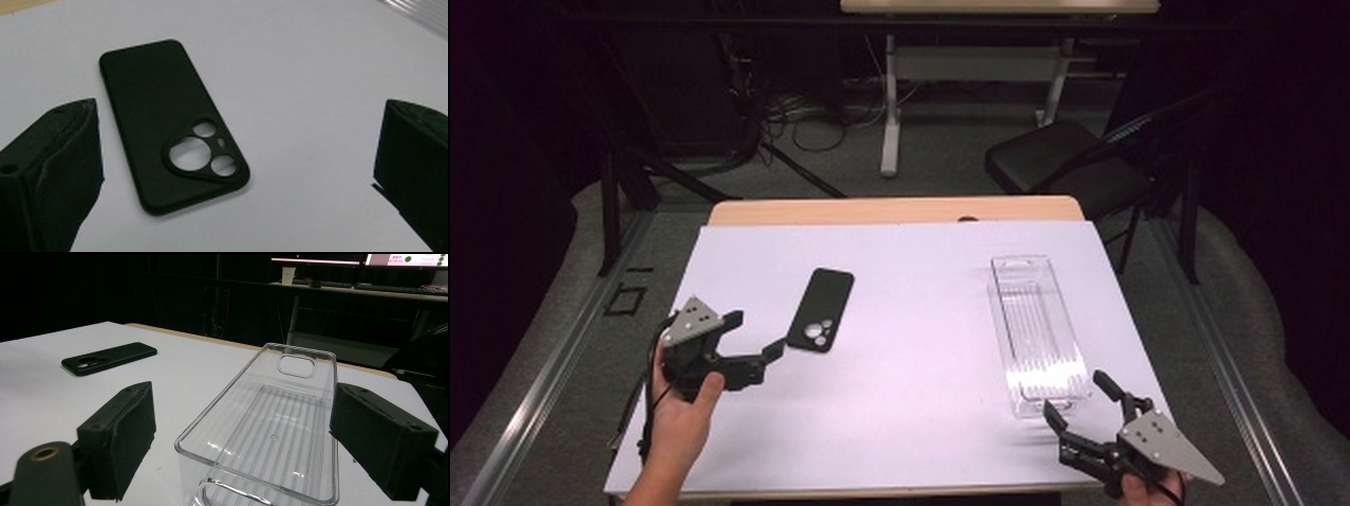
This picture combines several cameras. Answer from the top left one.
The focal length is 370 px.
Give your best guess for how wide the case at [166, 124] is. Answer in m. Answer: Approximately 0.075 meters.
